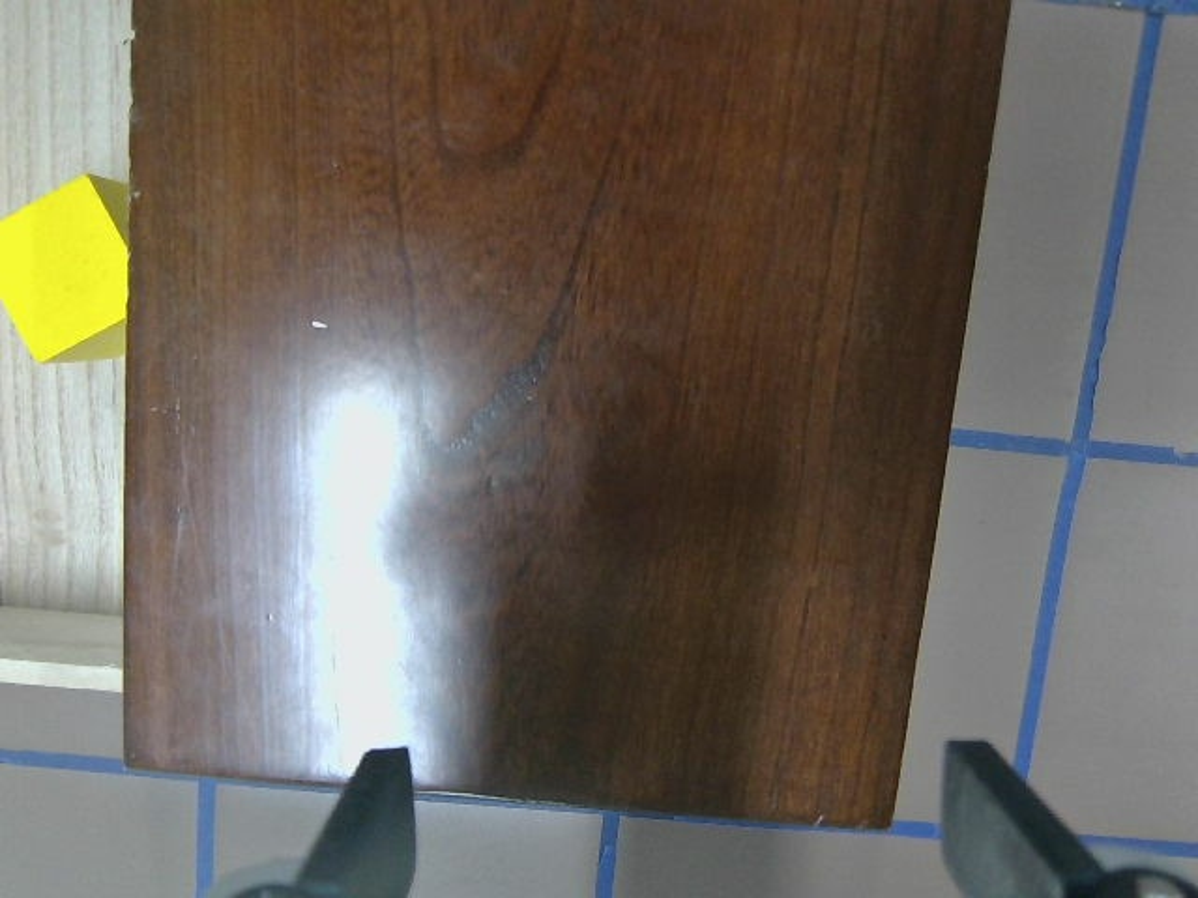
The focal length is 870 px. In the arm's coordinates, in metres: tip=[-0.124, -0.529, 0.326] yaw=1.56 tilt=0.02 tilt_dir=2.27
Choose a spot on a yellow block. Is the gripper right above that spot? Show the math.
Yellow block: pixel (64, 244)
Where the gripper would land: (640, 592)
Error right in the image ≈ -0.196 m
Error up in the image ≈ 0.120 m
Image right, in the arm's axes = (cos(yaw), sin(yaw)) = (cos(1.56), sin(1.56)) = (0.011, 1.000)
Image up, in the arm's axes = (-sin(yaw), cos(yaw)) = (-1.000, 0.011)
Move = error right × image right + error up × image up = -0.196 × (0.011, 1.000) + 0.120 × (-1.000, 0.011) = (-0.122, -0.195) m
New position = tip + move = (-0.124, -0.529) + (-0.122, -0.195) = (-0.246, -0.724) m
Length of the move = √((-0.122)² + (-0.195)²) = 0.230 m
Lined up (within 0.02 m)? 0.230 ≥ 0.02, so no
